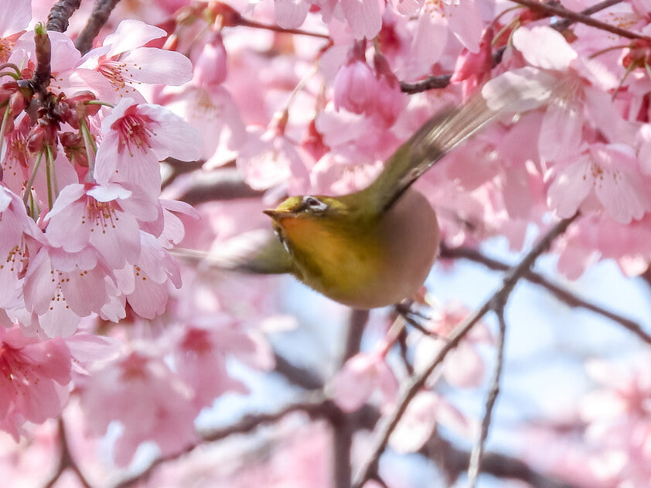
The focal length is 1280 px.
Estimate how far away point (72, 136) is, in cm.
28.8
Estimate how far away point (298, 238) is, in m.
0.34
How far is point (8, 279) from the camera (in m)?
0.29
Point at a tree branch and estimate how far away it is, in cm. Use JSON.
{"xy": [624, 32], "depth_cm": 34.4}
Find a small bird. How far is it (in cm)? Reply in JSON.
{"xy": [368, 223], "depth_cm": 35.1}
